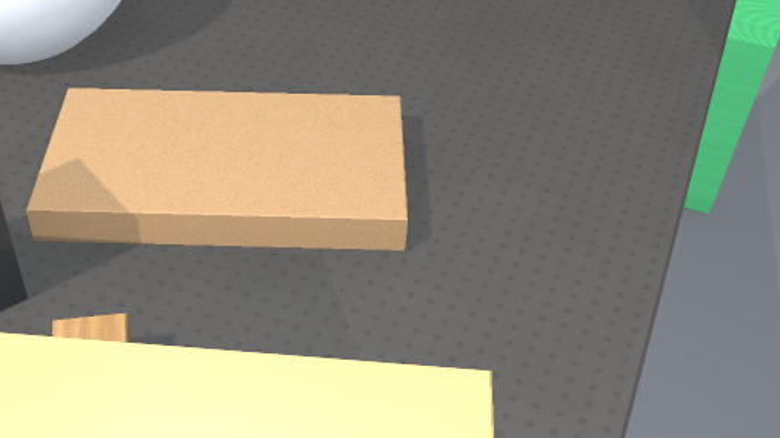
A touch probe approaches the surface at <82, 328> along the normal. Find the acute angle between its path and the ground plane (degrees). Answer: 90°
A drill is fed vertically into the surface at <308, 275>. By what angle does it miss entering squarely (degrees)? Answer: 0°
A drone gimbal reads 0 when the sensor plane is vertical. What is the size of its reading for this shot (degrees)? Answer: 42°
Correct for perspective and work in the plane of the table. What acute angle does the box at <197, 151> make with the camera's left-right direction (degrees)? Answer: 2°
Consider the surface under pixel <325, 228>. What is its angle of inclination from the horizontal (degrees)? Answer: 90°
